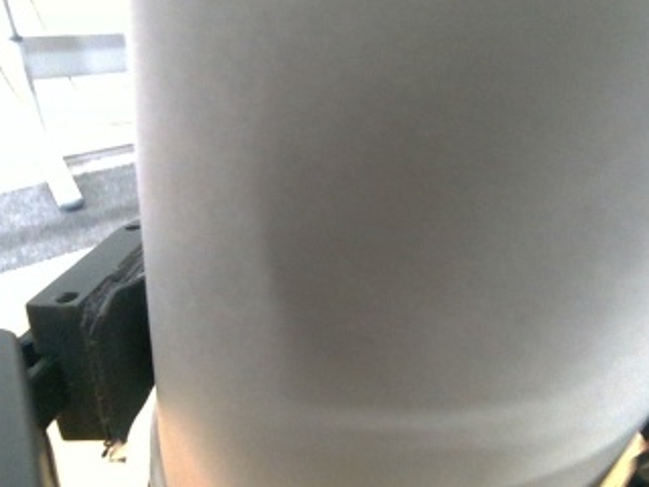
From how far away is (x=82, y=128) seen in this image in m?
1.726

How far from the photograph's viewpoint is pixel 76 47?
4.746 ft

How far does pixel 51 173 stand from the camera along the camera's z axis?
4.715 ft

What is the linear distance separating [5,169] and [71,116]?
0.411 metres

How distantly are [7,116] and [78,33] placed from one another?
1.790ft

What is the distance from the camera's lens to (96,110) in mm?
1850

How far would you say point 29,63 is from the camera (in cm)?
138.0

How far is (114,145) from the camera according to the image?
5.505 feet

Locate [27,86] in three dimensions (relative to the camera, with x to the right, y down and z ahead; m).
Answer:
(-0.933, -0.495, 1.405)

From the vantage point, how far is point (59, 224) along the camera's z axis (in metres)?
1.310

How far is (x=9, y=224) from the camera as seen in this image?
128.4 cm

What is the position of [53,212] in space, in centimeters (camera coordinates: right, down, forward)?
(-81.5, -9.5, 134.7)

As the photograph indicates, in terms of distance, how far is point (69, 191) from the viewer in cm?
138.2

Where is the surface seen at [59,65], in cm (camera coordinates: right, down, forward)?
(-85.5, -57.4, 144.2)
